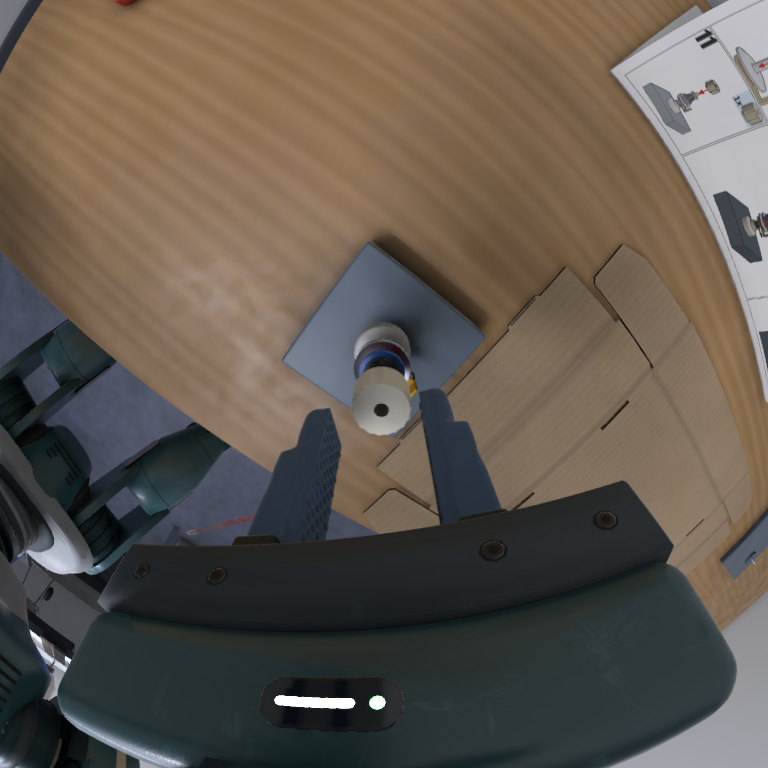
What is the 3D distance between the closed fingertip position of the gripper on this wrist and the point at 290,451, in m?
0.043

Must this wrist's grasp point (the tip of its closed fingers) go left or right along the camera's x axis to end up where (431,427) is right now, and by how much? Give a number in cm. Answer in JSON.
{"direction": "right", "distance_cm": 1.8}

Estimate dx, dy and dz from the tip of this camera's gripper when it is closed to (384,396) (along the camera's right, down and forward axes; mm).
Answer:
(2, -10, 7)

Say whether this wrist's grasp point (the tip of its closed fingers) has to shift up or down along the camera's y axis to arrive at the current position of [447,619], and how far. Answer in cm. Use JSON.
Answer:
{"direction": "down", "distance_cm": 2.0}

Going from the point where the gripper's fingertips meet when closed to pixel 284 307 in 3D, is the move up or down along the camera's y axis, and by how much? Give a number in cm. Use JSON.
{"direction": "up", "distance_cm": 7.0}

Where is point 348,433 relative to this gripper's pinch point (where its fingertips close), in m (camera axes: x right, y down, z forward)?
(-0.027, 0.025, 0.145)

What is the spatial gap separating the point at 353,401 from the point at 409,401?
0.024m

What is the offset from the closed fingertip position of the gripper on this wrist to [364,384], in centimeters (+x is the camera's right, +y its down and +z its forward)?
(-0.6, -1.5, 0.7)

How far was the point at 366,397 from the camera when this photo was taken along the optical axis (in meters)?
0.159

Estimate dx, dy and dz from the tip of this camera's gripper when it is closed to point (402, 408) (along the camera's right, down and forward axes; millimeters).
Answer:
(10, -4, 9)

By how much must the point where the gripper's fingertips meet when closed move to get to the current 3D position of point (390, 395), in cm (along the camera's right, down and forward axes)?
(0.5, -1.0, 0.6)

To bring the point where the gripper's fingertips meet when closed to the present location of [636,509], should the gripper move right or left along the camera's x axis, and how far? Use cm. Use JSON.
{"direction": "right", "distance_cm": 4.7}

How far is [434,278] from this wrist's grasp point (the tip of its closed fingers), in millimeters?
136

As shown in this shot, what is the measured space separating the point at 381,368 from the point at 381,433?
0.099 ft

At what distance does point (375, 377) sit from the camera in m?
0.161

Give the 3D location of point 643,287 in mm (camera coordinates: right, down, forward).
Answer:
(212, -79, 242)

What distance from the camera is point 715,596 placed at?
1.591 feet

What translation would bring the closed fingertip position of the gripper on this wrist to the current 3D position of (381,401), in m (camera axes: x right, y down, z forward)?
(0.001, -0.007, 0.008)

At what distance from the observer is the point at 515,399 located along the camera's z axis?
11.10 inches

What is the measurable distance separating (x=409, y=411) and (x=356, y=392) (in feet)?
0.081
